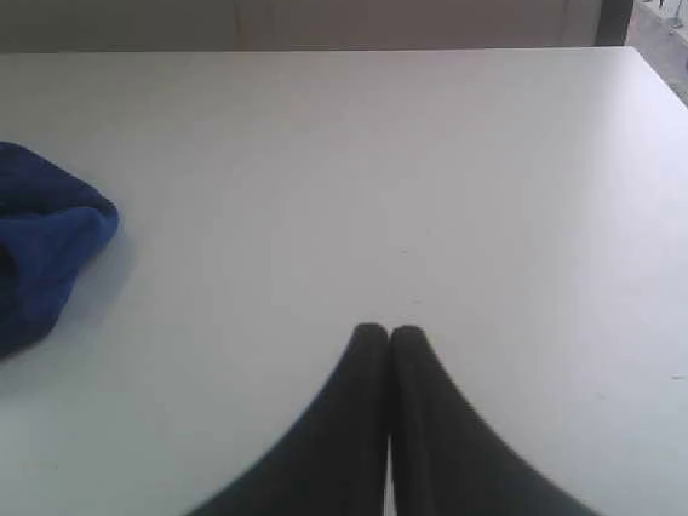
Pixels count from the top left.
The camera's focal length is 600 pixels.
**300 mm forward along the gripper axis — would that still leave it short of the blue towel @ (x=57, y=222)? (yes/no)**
No.

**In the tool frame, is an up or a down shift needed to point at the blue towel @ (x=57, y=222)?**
Down.

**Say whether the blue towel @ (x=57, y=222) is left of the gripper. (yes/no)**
Yes.

